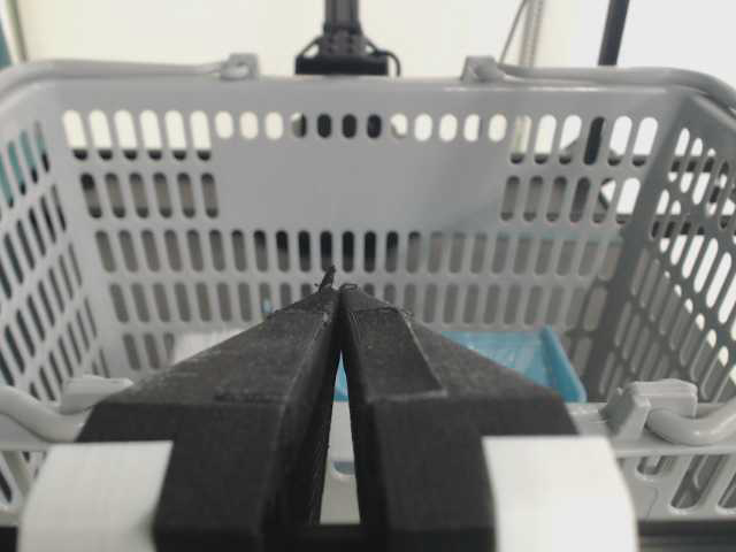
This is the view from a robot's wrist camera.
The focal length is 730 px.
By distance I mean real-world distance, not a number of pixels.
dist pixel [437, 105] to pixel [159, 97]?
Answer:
around 149 millimetres
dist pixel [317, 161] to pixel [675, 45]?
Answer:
around 981 millimetres
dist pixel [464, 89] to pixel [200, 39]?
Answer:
around 818 millimetres
